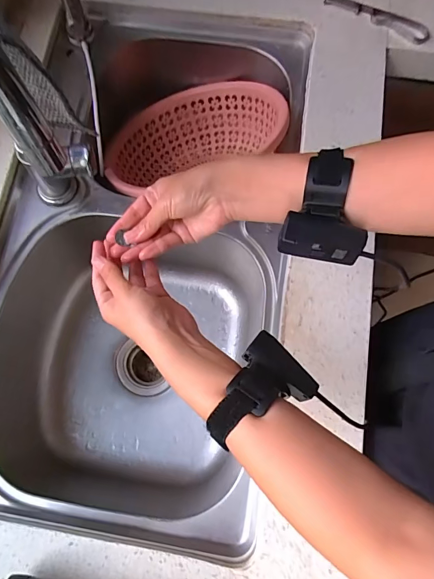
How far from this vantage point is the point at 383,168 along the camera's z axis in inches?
12.99

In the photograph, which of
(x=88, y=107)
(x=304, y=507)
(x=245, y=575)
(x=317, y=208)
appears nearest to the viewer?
(x=304, y=507)

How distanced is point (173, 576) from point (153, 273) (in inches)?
13.01

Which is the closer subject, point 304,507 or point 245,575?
point 304,507

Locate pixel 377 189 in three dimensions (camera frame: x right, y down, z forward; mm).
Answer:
(131, -81, 332)

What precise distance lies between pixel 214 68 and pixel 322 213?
0.492 m

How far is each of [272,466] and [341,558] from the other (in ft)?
0.218

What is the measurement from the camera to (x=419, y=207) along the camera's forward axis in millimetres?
327

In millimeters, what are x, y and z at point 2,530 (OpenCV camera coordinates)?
(-243, 272, 404)

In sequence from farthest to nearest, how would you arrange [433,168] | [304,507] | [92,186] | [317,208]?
1. [92,186]
2. [317,208]
3. [433,168]
4. [304,507]

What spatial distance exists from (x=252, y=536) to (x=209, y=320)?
0.358 metres

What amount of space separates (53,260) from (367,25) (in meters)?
0.629

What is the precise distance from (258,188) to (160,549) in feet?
1.316

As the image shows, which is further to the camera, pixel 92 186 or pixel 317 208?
pixel 92 186

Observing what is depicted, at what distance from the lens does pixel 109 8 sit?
0.638m

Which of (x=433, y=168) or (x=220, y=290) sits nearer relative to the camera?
(x=433, y=168)

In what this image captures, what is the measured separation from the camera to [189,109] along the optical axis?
75.0 centimetres

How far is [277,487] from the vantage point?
0.263 meters

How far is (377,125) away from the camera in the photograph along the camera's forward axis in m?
0.594

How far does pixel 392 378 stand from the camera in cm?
46.3

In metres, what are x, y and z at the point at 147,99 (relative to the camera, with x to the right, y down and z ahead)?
(-0.140, -0.371, 0.774)

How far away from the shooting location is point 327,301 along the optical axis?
19.48 inches

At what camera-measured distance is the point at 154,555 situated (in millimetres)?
405
